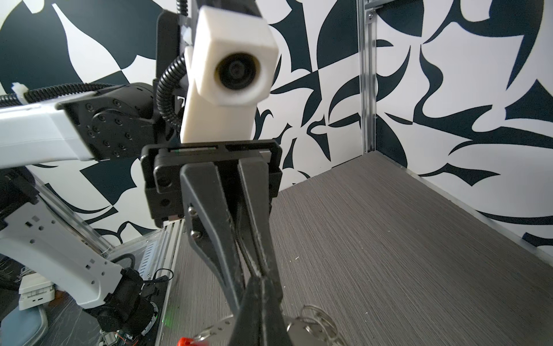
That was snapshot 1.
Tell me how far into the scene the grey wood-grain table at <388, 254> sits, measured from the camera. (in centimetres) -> around 39.5 centimeters
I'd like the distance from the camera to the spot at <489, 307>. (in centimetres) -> around 29.3 centimeters
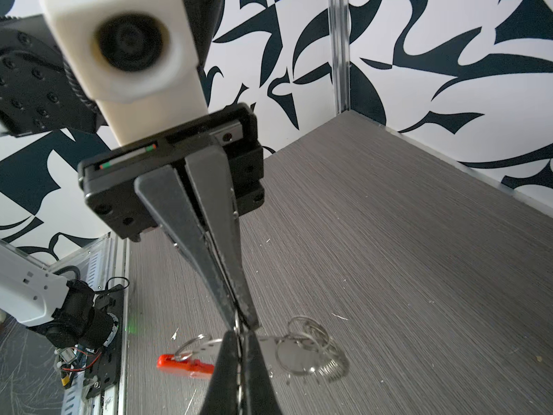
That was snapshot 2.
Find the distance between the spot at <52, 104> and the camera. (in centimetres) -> around 13.8 centimeters
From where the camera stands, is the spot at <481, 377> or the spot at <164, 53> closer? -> the spot at <164, 53>
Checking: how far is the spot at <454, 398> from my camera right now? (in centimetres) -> around 29.2 centimeters
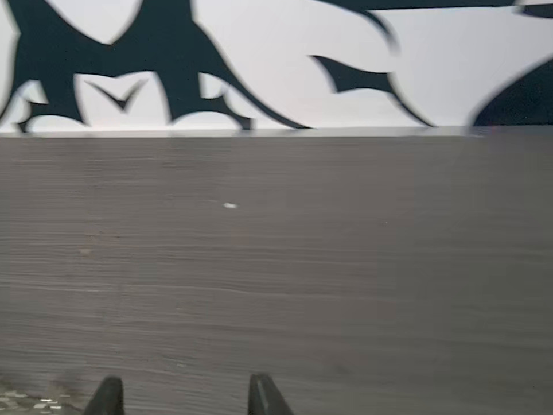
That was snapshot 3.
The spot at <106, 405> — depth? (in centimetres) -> around 7.7 centimeters
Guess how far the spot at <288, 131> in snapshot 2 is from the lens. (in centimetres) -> around 73.7 centimeters
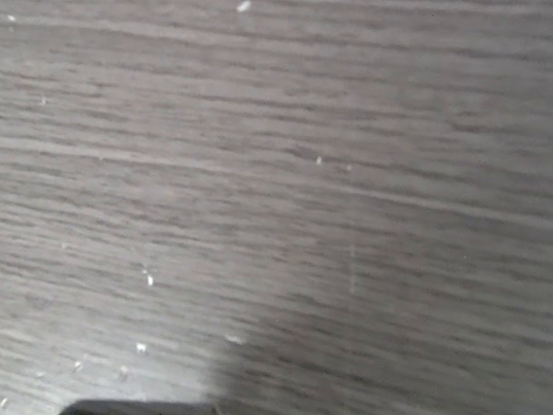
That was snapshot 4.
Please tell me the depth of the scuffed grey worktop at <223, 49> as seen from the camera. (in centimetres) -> around 10.2 centimeters
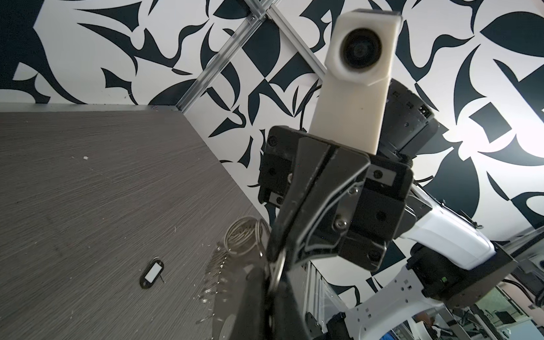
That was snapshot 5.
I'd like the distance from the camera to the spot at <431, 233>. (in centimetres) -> around 31.3 centimeters
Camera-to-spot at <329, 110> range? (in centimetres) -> around 15.4 centimeters
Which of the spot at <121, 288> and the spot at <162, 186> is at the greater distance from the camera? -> the spot at <162, 186>
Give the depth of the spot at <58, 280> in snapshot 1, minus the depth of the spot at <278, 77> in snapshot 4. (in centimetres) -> 22.4 centimeters
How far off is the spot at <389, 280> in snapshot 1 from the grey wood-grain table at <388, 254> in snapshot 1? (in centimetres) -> around 5.2 centimeters
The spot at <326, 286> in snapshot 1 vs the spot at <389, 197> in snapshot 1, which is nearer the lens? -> the spot at <326, 286> in snapshot 1
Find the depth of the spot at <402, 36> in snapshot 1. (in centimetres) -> around 45.9 centimeters
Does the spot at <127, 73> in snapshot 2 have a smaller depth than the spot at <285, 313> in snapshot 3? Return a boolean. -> true
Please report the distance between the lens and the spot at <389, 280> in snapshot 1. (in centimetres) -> around 36.1 centimeters
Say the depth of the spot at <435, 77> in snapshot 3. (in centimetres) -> around 49.4 centimeters
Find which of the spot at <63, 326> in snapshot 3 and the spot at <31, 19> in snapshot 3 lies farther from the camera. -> the spot at <31, 19> in snapshot 3
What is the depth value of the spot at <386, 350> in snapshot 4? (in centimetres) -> around 10.1 centimeters
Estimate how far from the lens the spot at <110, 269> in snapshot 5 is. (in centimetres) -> around 34.2 centimeters
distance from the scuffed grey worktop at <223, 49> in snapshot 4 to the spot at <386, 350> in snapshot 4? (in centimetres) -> around 6.5 centimeters
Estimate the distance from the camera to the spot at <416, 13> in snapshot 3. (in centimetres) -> around 43.8 centimeters
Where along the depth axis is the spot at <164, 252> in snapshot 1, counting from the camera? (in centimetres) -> around 61.4 centimeters
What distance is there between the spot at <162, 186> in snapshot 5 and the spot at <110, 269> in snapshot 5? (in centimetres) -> around 20.4 centimeters
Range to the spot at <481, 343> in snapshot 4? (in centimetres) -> around 9.9 centimeters
